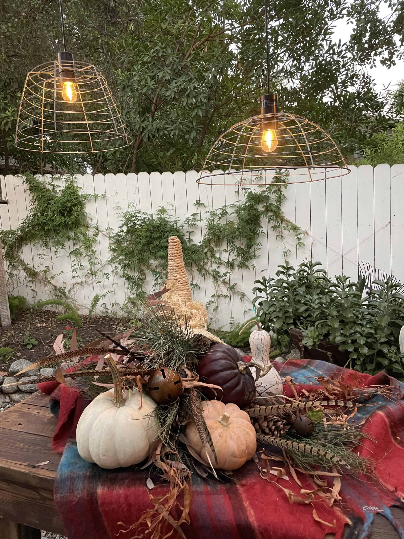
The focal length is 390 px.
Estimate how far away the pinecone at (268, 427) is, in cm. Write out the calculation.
Opposite edges: (251, 419), (289, 426)
Actual size ≈ 9.8 cm
Size in the image = √((289 - 251)² + (426 - 419)²) = 39 px
Distance = focal length × actual size / size in the image = 390 × 9.8 / 39 = 98.0 cm
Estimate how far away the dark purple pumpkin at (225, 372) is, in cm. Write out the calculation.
Opposite edges: (205, 351), (250, 403)
Actual size ≈ 17.6 cm
Size in the image = √((250 - 205)² + (403 - 351)²) = 69 px
Distance = focal length × actual size / size in the image = 390 × 17.6 / 69 = 99.5 cm
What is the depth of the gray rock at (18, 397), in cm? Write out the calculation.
Opposite edges: (10, 400), (28, 393)
Actual size ≈ 14.5 cm
Size in the image = √((28 - 10)² + (400 - 393)²) = 19 px
Distance = focal length × actual size / size in the image = 390 × 14.5 / 19 = 297.6 cm
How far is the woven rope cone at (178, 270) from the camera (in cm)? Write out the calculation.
Opposite edges: (176, 236), (172, 300)
Actual size ≈ 27.4 cm
Size in the image = √((176 - 172)² + (300 - 236)²) = 64 px
Distance = focal length × actual size / size in the image = 390 × 27.4 / 64 = 167.0 cm
